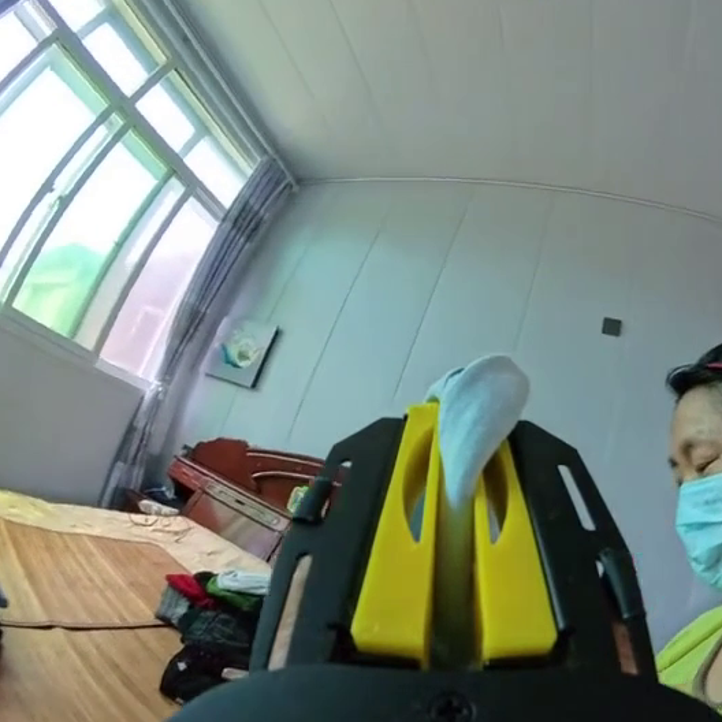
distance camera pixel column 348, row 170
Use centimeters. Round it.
approx. 385 centimeters
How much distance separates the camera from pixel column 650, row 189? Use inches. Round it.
approx. 95 inches
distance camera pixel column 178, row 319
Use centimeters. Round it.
approx. 344 centimeters
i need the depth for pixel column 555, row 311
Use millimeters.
approx. 2498 millimeters
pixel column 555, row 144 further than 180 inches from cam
no
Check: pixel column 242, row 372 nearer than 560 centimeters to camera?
yes
